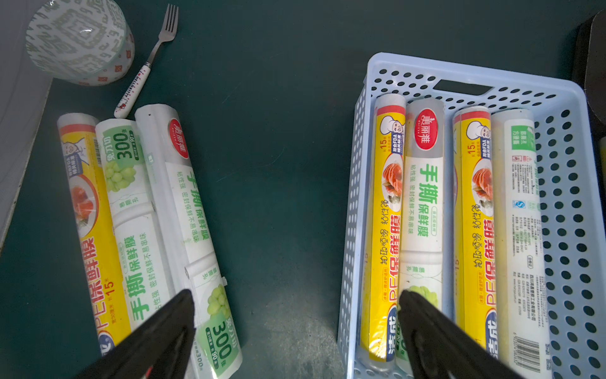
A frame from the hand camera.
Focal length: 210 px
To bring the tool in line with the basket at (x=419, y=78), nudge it right.
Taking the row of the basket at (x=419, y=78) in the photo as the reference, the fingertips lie below it.
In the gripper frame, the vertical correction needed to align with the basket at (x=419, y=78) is 8.1 cm up.
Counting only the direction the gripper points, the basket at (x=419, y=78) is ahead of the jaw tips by 22.0 cm.
